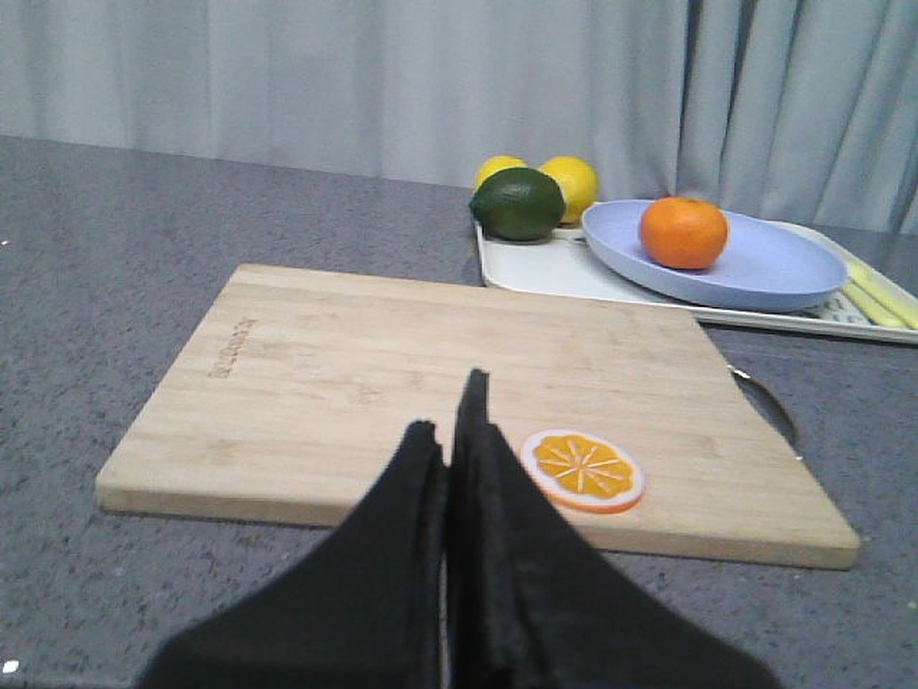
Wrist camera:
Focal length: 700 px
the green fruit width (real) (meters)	0.09
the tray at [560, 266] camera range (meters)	0.62
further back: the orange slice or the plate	plate
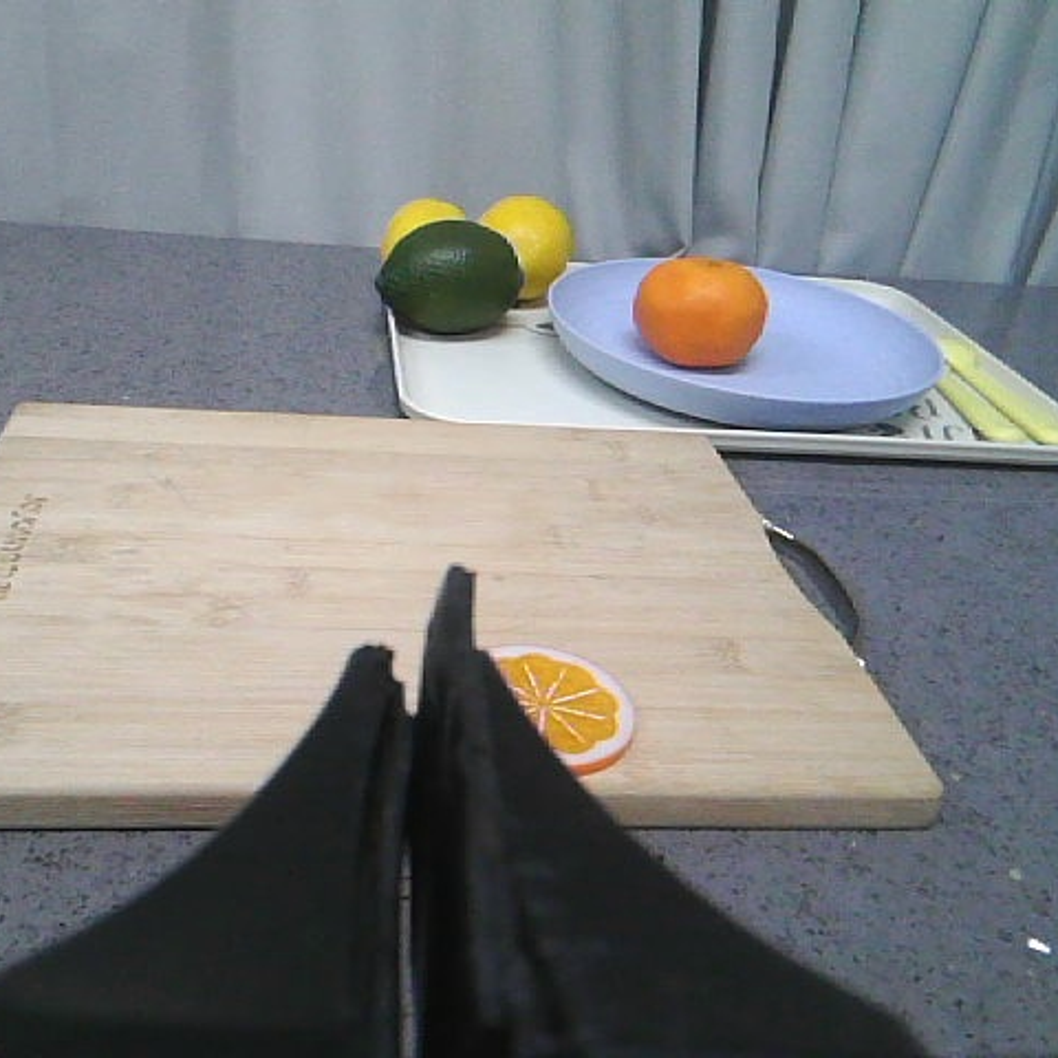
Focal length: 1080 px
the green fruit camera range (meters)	0.62
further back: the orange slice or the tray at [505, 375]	tray
